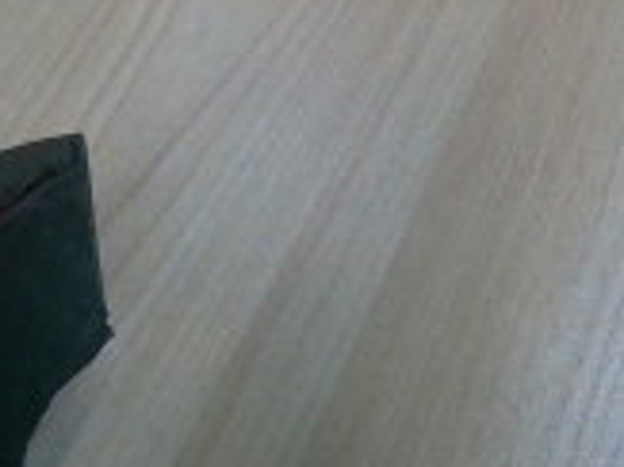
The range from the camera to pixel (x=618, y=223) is 12.1cm.
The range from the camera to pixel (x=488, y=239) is 12.2cm.
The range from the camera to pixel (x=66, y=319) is 8.8cm.
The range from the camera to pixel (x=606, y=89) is 13.1cm.
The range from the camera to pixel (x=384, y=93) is 13.6cm.
